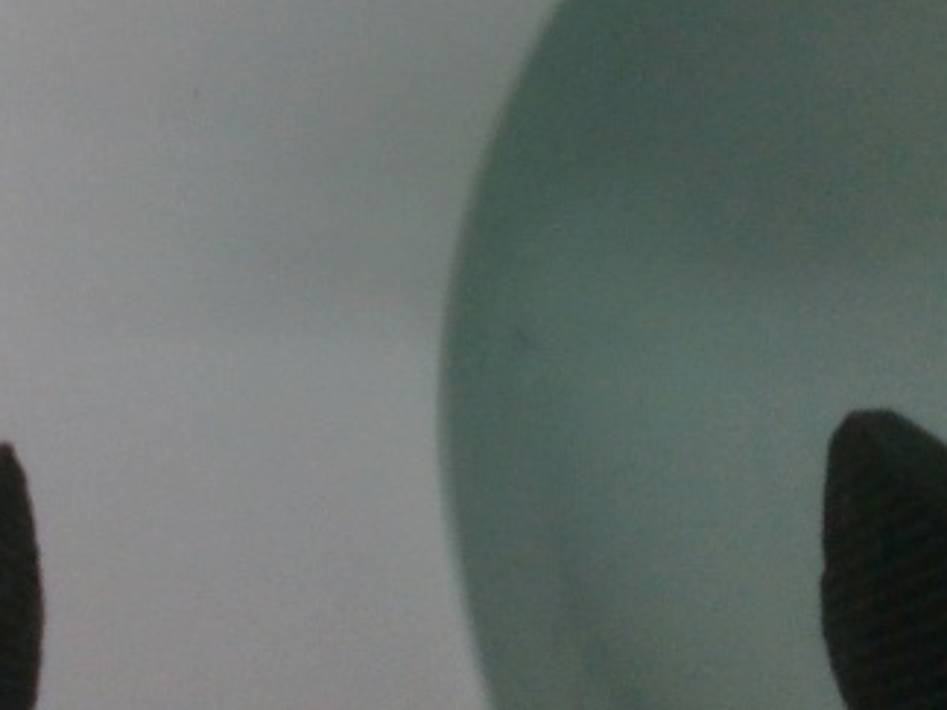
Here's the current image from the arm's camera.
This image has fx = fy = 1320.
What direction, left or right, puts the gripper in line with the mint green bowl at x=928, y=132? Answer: Right
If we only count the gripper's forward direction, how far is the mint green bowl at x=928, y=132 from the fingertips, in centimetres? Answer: 6.7 centimetres
